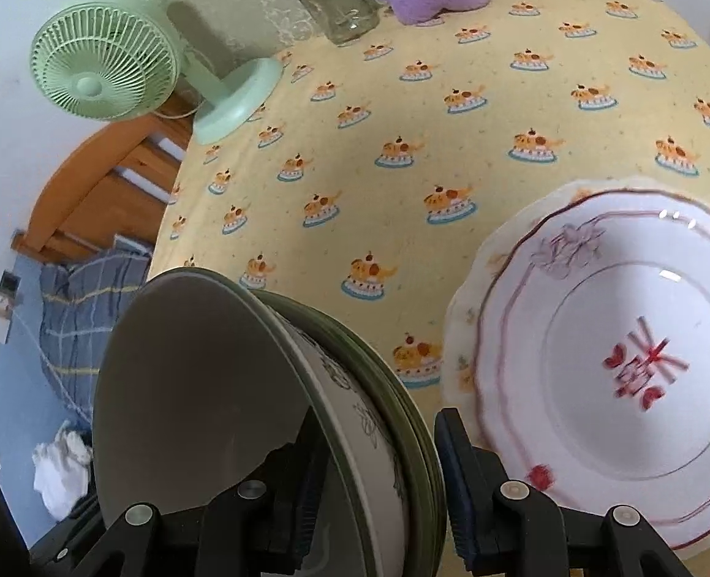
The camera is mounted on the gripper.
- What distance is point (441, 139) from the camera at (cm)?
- About 29.3 cm from the camera.
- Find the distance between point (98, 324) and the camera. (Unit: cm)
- That's 85.0 cm.
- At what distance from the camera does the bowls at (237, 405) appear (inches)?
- The depth is 5.4 in.
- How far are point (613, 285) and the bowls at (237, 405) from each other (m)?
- I get 0.190 m.
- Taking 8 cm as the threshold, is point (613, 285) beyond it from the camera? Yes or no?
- Yes.
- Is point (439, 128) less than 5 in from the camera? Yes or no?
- No.
